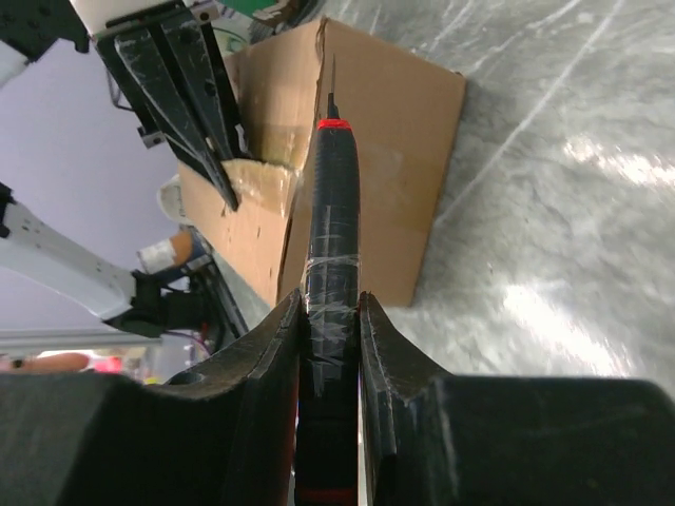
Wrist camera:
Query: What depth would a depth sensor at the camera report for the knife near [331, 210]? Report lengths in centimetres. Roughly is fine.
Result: 14
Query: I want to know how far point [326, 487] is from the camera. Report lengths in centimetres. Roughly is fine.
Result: 11
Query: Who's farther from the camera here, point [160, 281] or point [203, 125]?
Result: point [160, 281]
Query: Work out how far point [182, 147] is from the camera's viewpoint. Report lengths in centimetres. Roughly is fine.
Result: 30
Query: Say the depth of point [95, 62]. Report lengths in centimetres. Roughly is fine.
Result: 71
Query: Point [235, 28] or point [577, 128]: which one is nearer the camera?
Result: point [577, 128]
